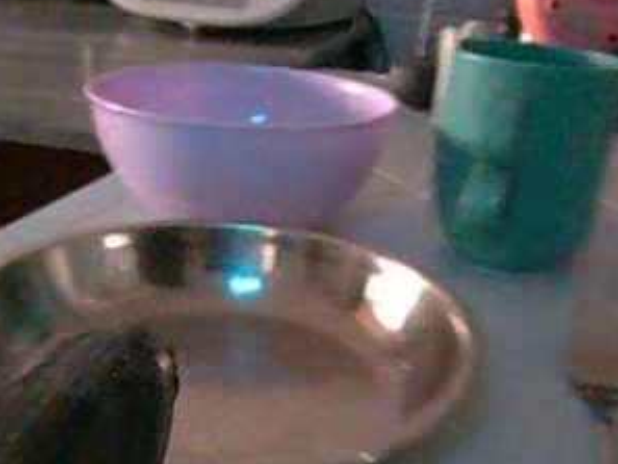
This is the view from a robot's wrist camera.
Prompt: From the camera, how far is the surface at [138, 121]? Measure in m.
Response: approximately 0.360 meters

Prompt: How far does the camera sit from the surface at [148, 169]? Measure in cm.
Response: approximately 37.5 centimeters

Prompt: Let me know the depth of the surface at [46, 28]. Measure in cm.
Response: approximately 94.4 centimeters

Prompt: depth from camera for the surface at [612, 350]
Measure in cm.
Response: approximately 30.8 centimeters

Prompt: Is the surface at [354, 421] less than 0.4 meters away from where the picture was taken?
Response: yes

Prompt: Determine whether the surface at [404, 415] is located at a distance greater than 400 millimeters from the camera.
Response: no

